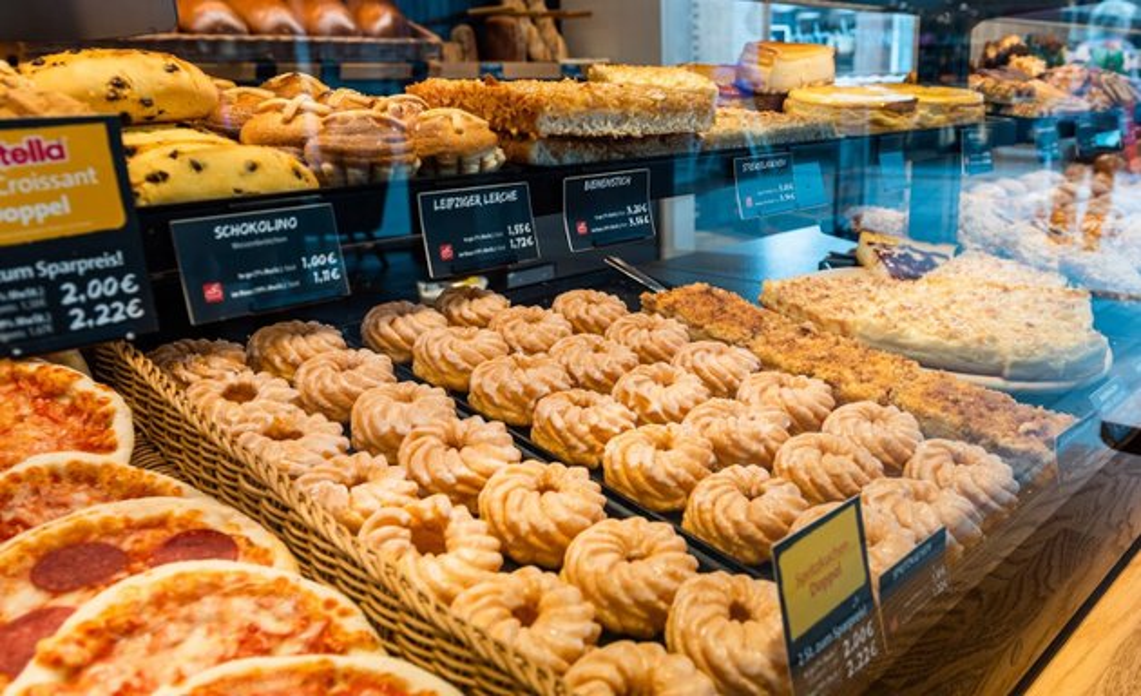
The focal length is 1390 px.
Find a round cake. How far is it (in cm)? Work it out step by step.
Position in the image: (629, 573)
Edge pixels: (567, 548), (676, 591)
Span in the image = sqrt((676 - 567)^2 + (591 - 548)^2) = 117 px
Real span ≈ 7.5 cm
Distance from the camera = focal length * real span / span in the image = 1390 * 7.5 / 117 = 89.1 cm
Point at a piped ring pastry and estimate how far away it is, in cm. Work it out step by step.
Position in the image: (533, 617)
Edge pixels: (464, 591), (596, 638)
Span in the image = sqrt((596 - 464)^2 + (638 - 591)^2) = 140 px
Real span ≈ 8.6 cm
Distance from the camera = focal length * real span / span in the image = 1390 * 8.6 / 140 = 85.4 cm
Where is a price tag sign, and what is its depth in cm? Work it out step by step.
Position in the image: (259, 261)
Edge pixels: (180, 270), (339, 251)
Span in the image = sqrt((339 - 180)^2 + (270 - 251)^2) = 160 px
Real span ≈ 11.4 cm
Distance from the camera = focal length * real span / span in the image = 1390 * 11.4 / 160 = 99.0 cm
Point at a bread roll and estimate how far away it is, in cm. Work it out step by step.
Position in the image: (127, 84)
Edge pixels: (20, 66), (216, 98)
Span in the image = sqrt((216 - 20)^2 + (98 - 66)^2) = 199 px
Real span ≈ 15.0 cm
Distance from the camera = focal length * real span / span in the image = 1390 * 15.0 / 199 = 104.8 cm
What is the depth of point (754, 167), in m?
1.373
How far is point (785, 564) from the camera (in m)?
0.769
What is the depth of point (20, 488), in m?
0.918
